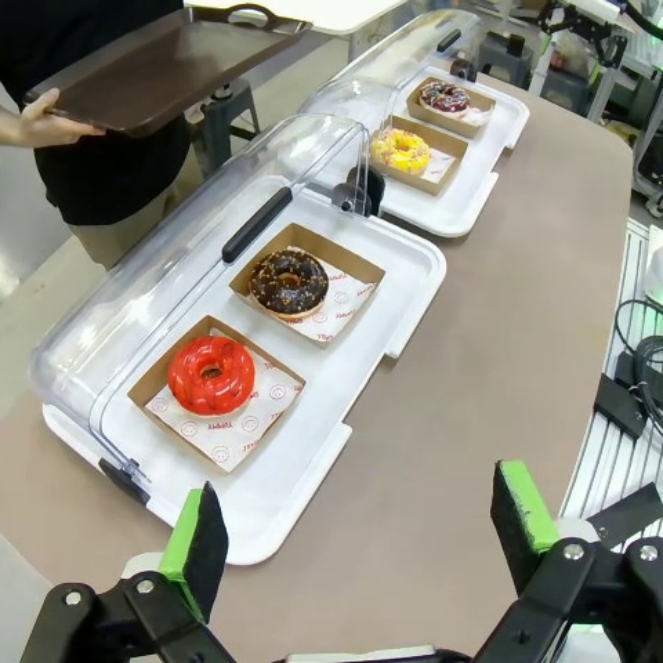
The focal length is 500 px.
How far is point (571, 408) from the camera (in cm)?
54.6
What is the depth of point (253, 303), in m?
0.569
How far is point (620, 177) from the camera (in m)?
0.790
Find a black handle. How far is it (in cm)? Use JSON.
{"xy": [282, 196], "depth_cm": 42.1}
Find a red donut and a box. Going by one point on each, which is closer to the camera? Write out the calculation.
Red donut: at (212, 372), depth ≈ 51.8 cm
Box: at (337, 311), depth ≈ 59.1 cm
Comparison: 51.8 < 59.1
Closer to the camera: red donut
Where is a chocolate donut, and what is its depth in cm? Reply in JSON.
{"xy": [289, 282], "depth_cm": 58.6}
